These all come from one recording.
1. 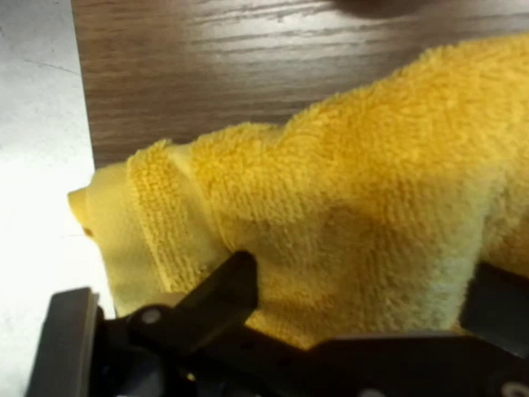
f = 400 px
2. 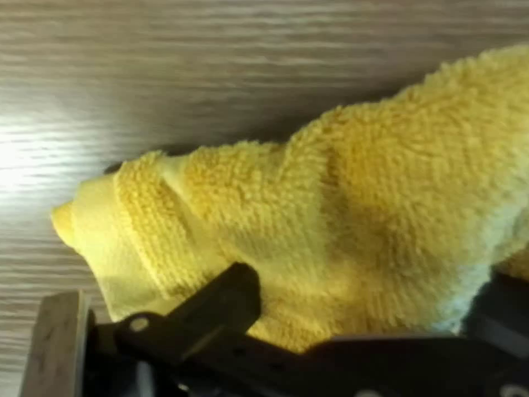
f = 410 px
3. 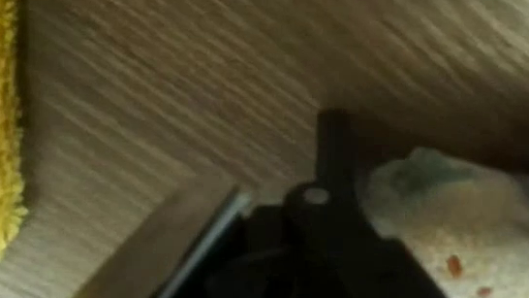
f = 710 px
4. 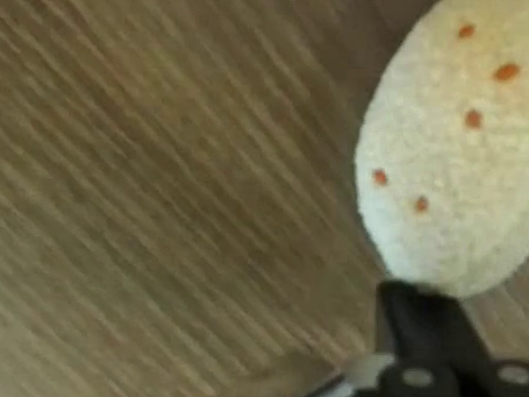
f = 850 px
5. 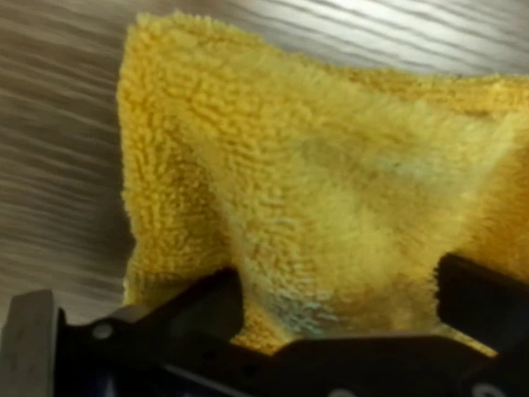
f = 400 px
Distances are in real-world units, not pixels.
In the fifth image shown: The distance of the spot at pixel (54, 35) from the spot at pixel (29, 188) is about 46 millimetres.
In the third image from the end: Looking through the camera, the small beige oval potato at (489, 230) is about 156 millimetres away.
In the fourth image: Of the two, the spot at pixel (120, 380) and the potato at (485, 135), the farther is the spot at pixel (120, 380).
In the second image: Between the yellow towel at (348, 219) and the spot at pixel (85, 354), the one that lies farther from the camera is the yellow towel at (348, 219).
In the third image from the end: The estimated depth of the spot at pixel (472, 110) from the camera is 164 millimetres.
